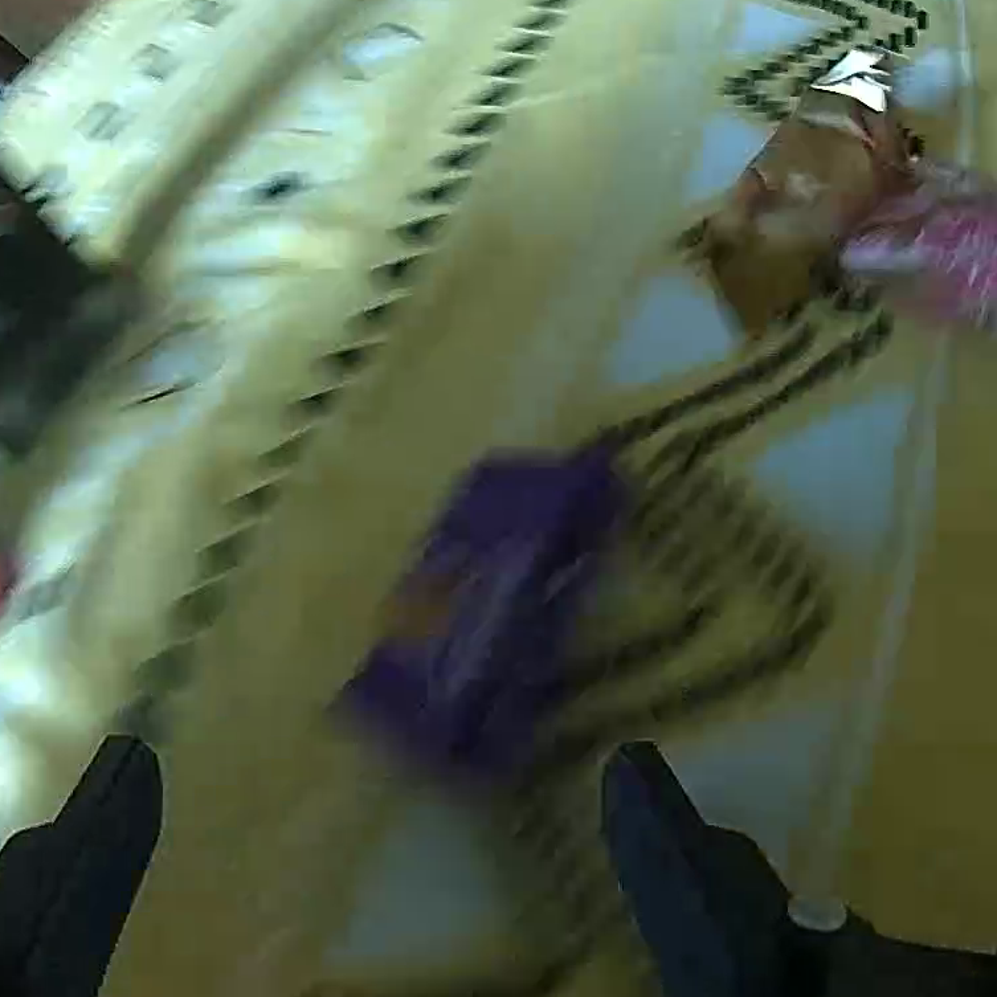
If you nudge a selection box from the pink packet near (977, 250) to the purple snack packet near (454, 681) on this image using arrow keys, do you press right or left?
left
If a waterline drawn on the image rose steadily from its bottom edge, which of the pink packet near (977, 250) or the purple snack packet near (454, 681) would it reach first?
the purple snack packet
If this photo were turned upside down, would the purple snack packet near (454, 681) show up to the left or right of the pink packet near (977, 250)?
right
